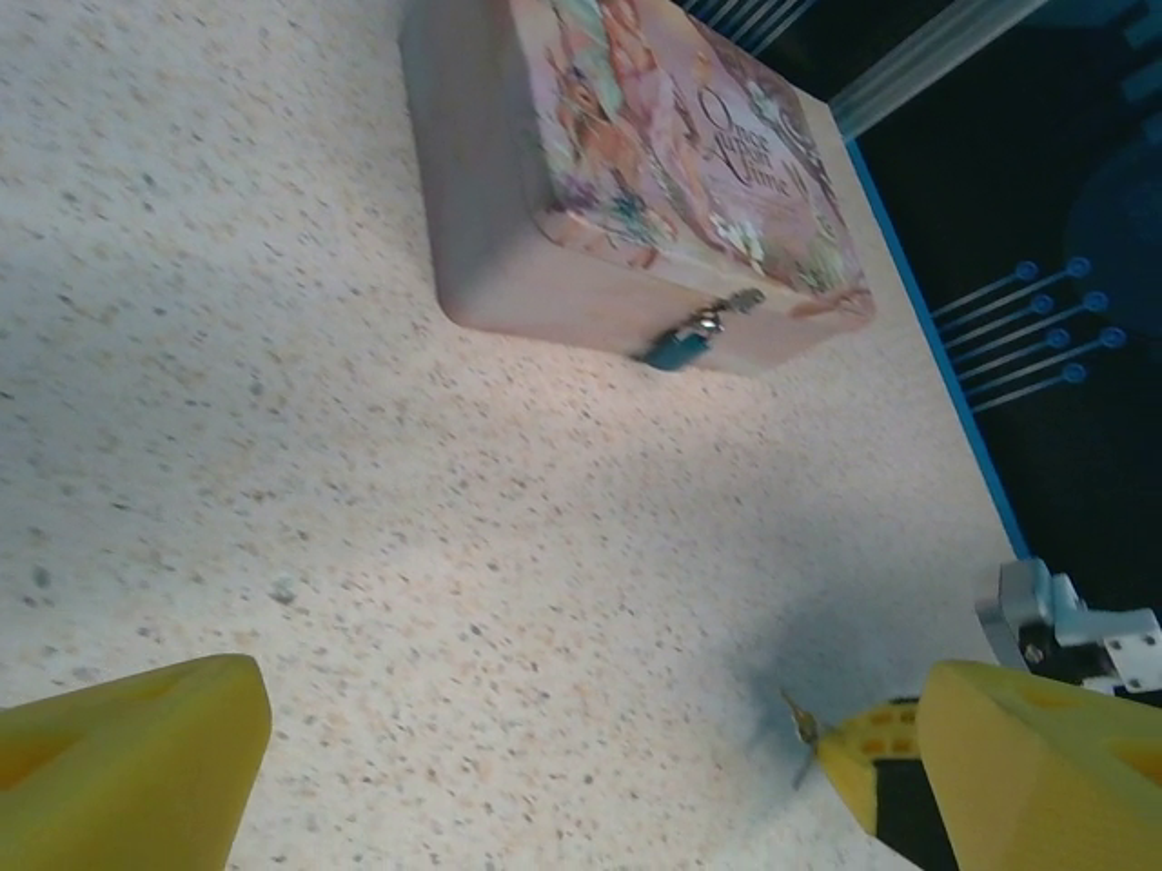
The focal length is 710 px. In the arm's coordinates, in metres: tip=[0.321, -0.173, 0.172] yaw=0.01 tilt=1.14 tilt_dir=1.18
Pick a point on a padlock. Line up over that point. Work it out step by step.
Padlock: pixel (689, 338)
Where the gripper would land: (231, 763)
Offset right in the image ≈ 0.158 m
Offset up in the image ≈ 0.202 m
Image right, in the arm's axes = (cos(yaw), sin(yaw)) = (cos(0.01), sin(0.01)) = (1.000, 0.010)
Image up, in the arm's axes = (-sin(yaw), cos(yaw)) = (-0.010, 1.000)
Move = offset right * image right + offset up * image up = 0.158 * (1.000, 0.010) + 0.202 * (-0.010, 1.000) = (0.156, 0.204) m
New position = tip + move = (0.321, -0.173) + (0.156, 0.204) = (0.477, 0.031) m
Length of the move = sqrt(0.156^2 + 0.204^2) = 0.257 m
Lined up already (within 0.02 m)? 0.257 >= 0.02, so no
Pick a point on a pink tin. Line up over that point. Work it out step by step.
Pink tin: pixel (638, 164)
Where the gripper would land: (231, 763)
Offset right in the image ≈ 0.082 m
Offset up in the image ≈ 0.231 m
Image right, in the arm's axes = (cos(yaw), sin(yaw)) = (cos(0.01), sin(0.01)) = (1.000, 0.010)
Image up, in the arm's axes = (-sin(yaw), cos(yaw)) = (-0.010, 1.000)
Move = offset right * image right + offset up * image up = 0.082 * (1.000, 0.010) + 0.231 * (-0.010, 1.000) = (0.080, 0.232) m
New position = tip + move = (0.321, -0.173) + (0.080, 0.232) = (0.401, 0.059) m
Length of the move = sqrt(0.080^2 + 0.232^2) = 0.245 m
Lined up already (within 0.02 m)? 0.245 >= 0.02, so no
